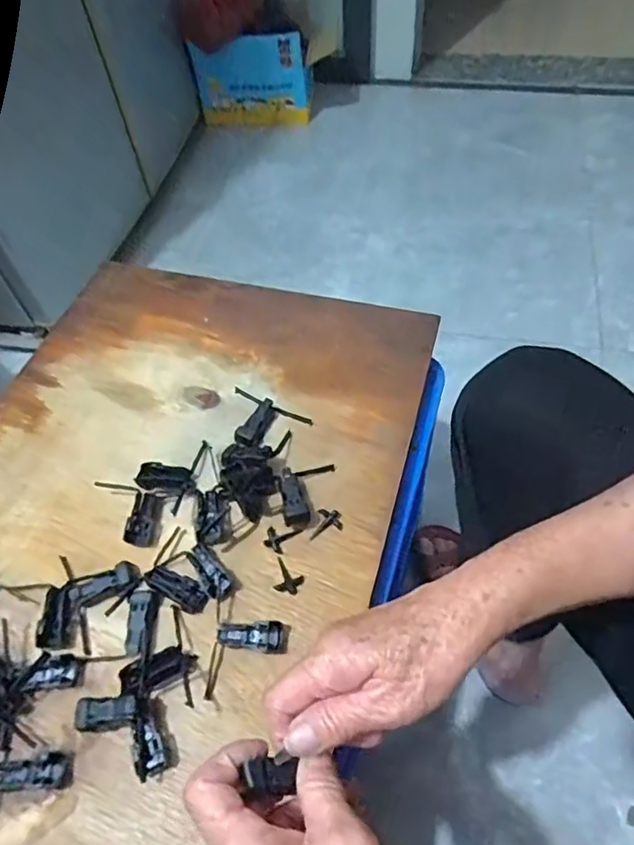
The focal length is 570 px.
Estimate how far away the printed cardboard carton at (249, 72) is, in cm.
132.4
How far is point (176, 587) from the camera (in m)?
0.437
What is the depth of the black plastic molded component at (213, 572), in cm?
44.8
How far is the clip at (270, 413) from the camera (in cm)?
52.8
